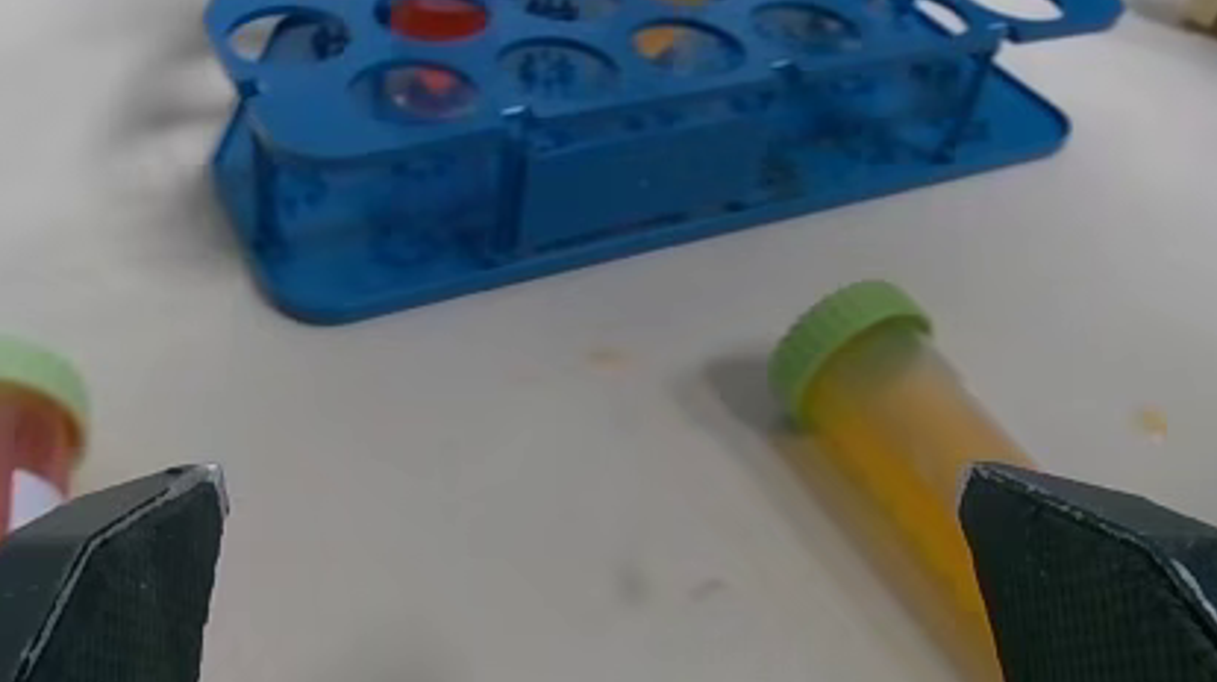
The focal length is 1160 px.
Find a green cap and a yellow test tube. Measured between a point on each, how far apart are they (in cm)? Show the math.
Green cap: pixel (853, 310), depth ≈ 23.1 cm
Yellow test tube: pixel (859, 371), depth ≈ 22.7 cm
Gap in the image plane ≈ 1.2 cm
Depth gap = 23.1 - 22.7 = 0.4 cm
Distance = sqrt(gap in the image plane^2 + depth gap^2) = sqrt(1.2^2 + 0.4^2) = 1.3 cm
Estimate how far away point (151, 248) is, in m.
0.267
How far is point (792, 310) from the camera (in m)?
0.271
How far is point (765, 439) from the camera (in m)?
0.239
